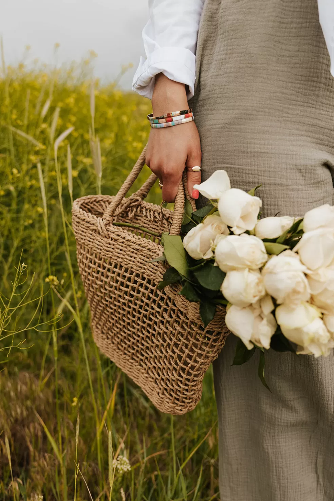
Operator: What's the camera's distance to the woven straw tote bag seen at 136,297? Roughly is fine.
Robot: 89 cm
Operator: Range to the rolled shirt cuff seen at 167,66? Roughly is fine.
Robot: 82 cm
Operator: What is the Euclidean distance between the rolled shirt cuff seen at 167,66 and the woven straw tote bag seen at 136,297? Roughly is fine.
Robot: 35 cm
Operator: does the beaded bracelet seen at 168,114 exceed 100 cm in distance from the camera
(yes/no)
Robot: No
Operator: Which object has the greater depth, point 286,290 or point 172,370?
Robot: Point 172,370
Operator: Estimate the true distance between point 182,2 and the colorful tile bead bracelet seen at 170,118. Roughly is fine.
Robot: 18 cm
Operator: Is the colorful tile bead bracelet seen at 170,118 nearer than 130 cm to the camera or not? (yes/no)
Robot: Yes
